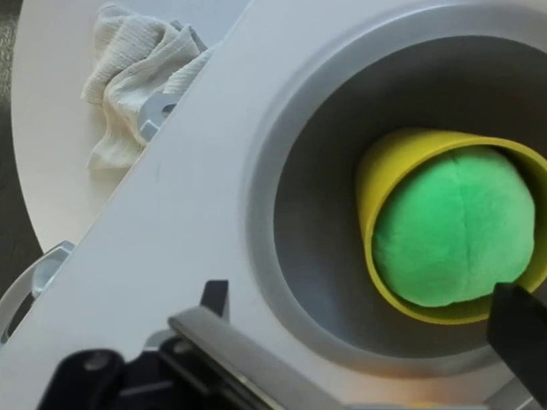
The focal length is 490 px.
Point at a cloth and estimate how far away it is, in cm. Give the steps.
Pixel: (150, 53)
Endpoints: (115, 168), (159, 19)
Size in the image = √((159 - 115)² + (168 - 19)²) = 155 px
Actual size ≈ 18.7 cm
Distance from the camera = focal length · actual size / size in the image = 490 · 18.7 / 155 = 59.1 cm
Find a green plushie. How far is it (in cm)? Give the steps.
Pixel: (457, 214)
Endpoints: (377, 268), (529, 192)
Size in the image = √((529 - 377)² + (268 - 192)²) = 170 px
Actual size ≈ 6.2 cm
Distance from the camera = focal length · actual size / size in the image = 490 · 6.2 / 170 = 17.9 cm
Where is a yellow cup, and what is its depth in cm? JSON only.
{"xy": [410, 146], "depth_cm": 18.5}
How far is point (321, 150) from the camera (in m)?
0.193
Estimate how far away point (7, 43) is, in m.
1.279
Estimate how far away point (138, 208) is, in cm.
20.1
